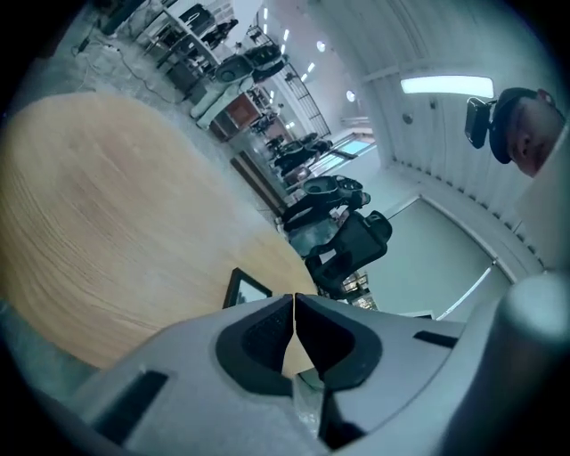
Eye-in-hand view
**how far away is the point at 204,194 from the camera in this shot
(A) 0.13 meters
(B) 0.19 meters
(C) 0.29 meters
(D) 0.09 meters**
(C) 0.29 meters

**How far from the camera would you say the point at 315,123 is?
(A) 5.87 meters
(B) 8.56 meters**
(A) 5.87 meters

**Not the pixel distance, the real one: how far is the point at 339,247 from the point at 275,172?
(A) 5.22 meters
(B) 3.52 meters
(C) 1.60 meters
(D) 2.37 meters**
(D) 2.37 meters

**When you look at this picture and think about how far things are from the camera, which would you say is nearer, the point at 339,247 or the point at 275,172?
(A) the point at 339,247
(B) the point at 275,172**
(A) the point at 339,247

